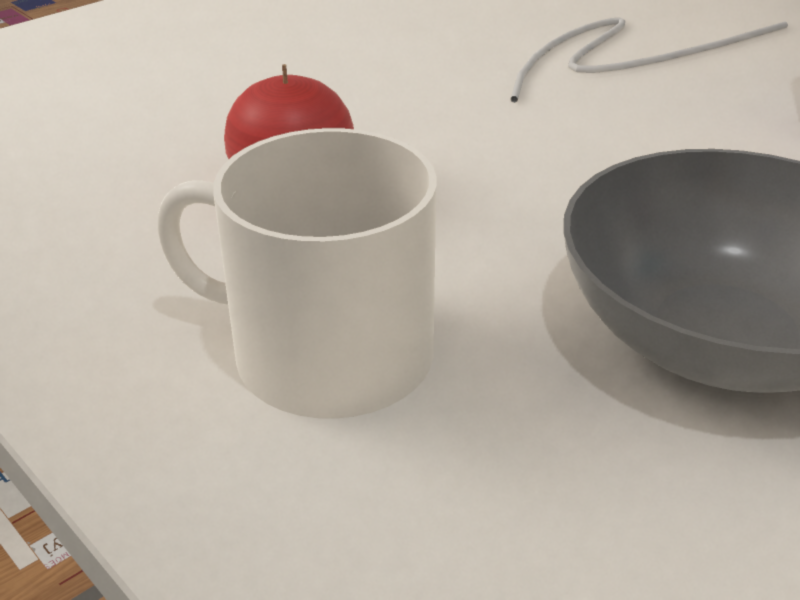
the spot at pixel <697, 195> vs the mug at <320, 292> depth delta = 12 cm.
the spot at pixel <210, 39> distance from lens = 77 cm.
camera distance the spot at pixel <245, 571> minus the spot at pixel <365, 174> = -9 cm.
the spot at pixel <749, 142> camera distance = 63 cm.
